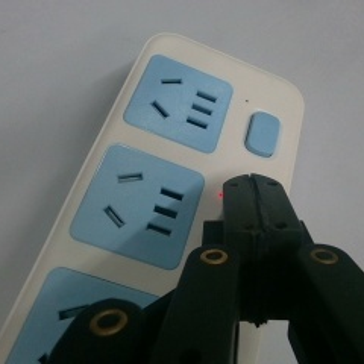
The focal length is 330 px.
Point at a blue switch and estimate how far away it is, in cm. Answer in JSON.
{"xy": [263, 134], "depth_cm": 12.6}
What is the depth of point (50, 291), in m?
0.090
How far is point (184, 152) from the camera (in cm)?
11.5
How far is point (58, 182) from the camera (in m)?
0.130
